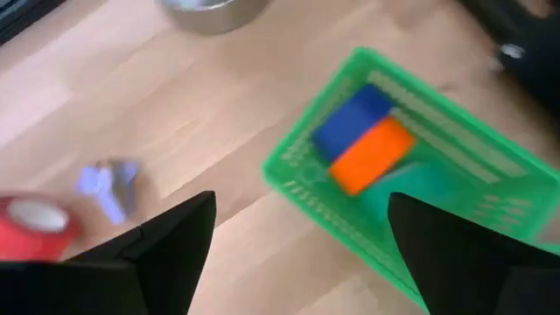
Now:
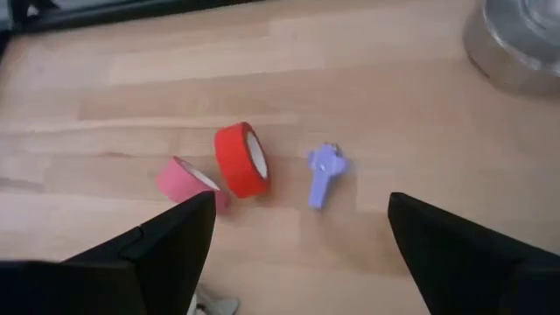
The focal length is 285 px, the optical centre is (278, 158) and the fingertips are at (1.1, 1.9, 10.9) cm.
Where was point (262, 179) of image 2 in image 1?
[55, 233]
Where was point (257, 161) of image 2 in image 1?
[40, 221]
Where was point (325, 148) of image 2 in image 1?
[86, 171]
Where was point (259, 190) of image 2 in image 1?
[64, 241]
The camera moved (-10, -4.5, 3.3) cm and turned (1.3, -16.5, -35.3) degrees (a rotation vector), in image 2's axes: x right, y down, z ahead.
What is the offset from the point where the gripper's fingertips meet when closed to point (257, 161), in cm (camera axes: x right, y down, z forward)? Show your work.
In image 1: (40, 221)
Lens distortion: small
Without the rotation = (40, 221) rotated by (-1.3, 16.5, 35.3) degrees = (156, 114)
Shift in x = 156 - 257 = -101 px
Pixels from centre = 156 - 278 = -122 px
Depth = (focal length * move right - pixels from centre * move ahead) / shift = (285 * (-10) - (-122) * 3.3) / (-101) = (-2850 - (-402.6)) / (-101) = -2447.4 / (-101) = 24.2 cm
Right of the camera = (x - centre x) * depth / focal length = (257 - 278) * 24.2 / 285 = -1.8 cm
Down from the camera = (y - centre y) * depth / focal length = (161 - 158) * 24.2 / 285 = 0.3 cm
From the fingertips = (right, down, depth) - fingertips = (-1.8, 0.3, 24.2) - (1.1, 1.9, 10.9) = (-2.9, -1.6, 13.3) cm
If I closed now, would that point be between the fingertips? no
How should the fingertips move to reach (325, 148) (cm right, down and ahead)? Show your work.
In image 1: (86, 171)
Lens distortion: small
Without the rotation = (86, 171) rotated by (-1.3, 16.5, 35.3) degrees = (206, 99)
Shift in x = 206 - 325 = -119 px
Pixels from centre = 206 - 278 = -72 px
Depth = (focal length * move right - pixels from centre * move ahead) / shift = (285 * (-10) - (-72) * 3.3) / (-119) = (-2850 - (-237.6)) / (-119) = -2612.4 / (-119) = 22.0 cm
Right of the camera = (x - centre x) * depth / focal length = (325 - 278) * 22.0 / 285 = 3.6 cm
Down from the camera = (y - centre y) * depth / focal length = (148 - 158) * 22.0 / 285 = -0.8 cm
From the fingertips = (right, down, depth) - fingertips = (3.6, -0.8, 22.0) - (1.1, 1.9, 10.9) = (2.5, -2.7, 11.1) cm
If I closed now, would that point be between the fingertips? no
